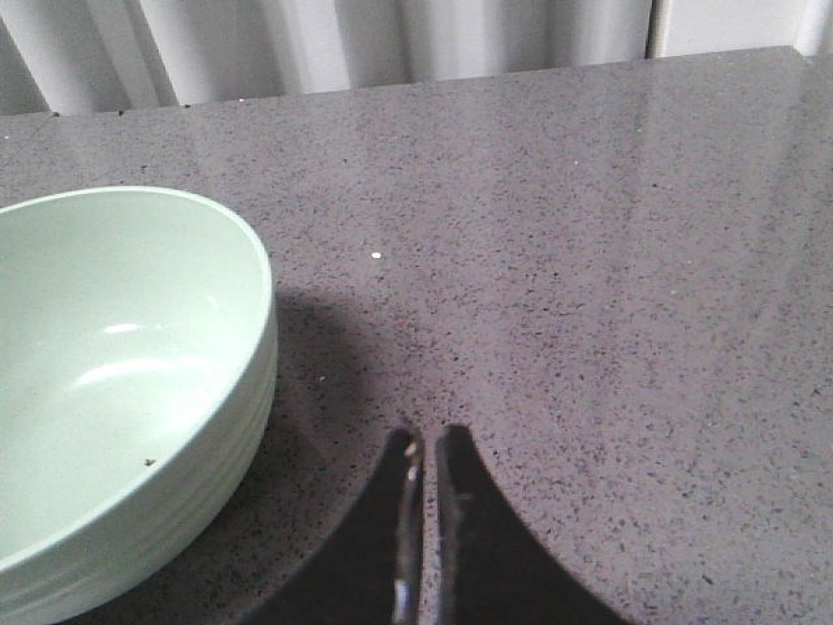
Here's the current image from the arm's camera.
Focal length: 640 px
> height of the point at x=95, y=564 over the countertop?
Approximately 2.9 inches
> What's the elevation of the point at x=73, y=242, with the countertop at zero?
Approximately 2.9 inches
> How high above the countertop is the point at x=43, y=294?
Approximately 2.1 inches
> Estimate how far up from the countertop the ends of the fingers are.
Approximately 5.7 inches
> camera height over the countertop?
Approximately 9.7 inches
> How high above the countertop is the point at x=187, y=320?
Approximately 1.3 inches
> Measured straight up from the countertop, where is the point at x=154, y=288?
Approximately 1.9 inches
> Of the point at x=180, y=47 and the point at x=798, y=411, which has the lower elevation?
The point at x=798, y=411
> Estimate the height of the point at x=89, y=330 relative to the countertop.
Approximately 1.3 inches
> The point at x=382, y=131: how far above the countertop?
Approximately 0.0 inches
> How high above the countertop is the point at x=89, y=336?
Approximately 1.1 inches
